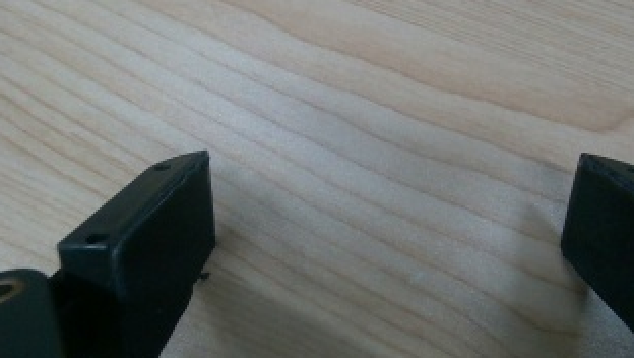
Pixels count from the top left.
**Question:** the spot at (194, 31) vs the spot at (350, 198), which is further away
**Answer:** the spot at (194, 31)

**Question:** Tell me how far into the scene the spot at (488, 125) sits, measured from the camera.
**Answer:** It's 115mm away.

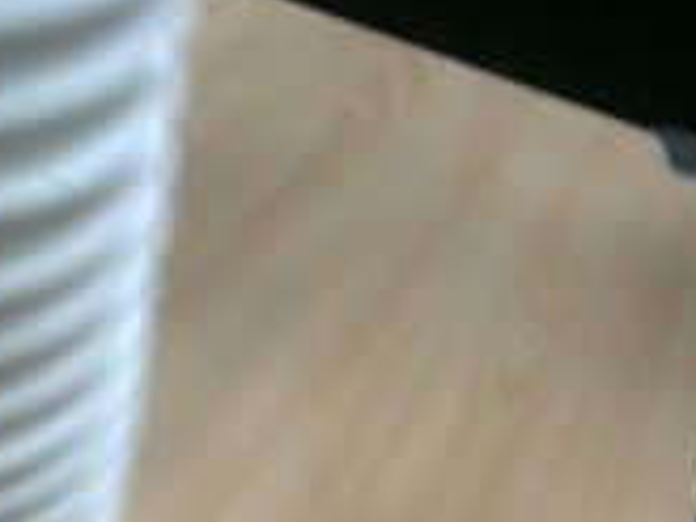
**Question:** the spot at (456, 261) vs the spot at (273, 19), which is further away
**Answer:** the spot at (273, 19)

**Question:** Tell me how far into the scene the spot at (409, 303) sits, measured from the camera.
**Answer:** It's 360mm away.

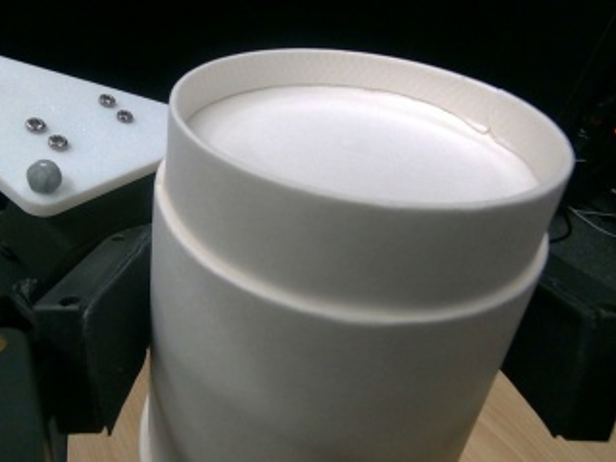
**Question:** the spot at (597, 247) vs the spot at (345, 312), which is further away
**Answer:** the spot at (597, 247)

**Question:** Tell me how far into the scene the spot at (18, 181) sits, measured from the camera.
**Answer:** It's 85mm away.

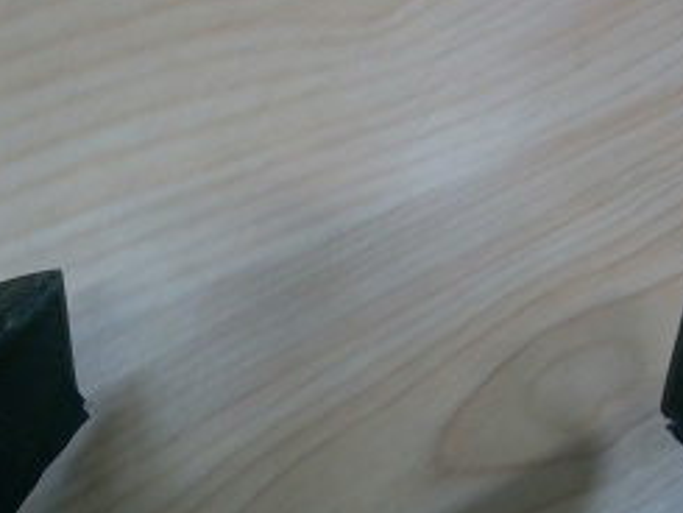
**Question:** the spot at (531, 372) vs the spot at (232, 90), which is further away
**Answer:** the spot at (232, 90)

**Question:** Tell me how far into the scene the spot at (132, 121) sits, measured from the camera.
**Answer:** It's 130mm away.

